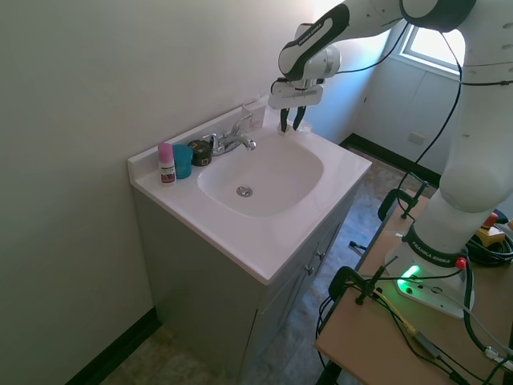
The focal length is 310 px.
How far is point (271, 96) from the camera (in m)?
1.004
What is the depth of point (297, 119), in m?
1.112
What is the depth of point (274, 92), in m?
0.988
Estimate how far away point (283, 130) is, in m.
1.108
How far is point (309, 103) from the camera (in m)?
1.075
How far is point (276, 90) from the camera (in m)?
0.982
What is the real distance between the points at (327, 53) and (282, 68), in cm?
12.9
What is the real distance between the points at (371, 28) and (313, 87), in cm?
34.8
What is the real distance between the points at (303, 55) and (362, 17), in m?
0.165
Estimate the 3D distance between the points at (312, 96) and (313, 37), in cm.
31.5
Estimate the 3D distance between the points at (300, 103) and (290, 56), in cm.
25.0
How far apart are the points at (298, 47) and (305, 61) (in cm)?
3.9
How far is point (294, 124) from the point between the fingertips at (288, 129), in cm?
2.8
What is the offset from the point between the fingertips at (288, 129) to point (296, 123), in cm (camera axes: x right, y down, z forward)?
2.8, -1.8, -1.0
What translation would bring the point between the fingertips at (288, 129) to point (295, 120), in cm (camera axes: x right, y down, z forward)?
2.2, -3.1, -0.5
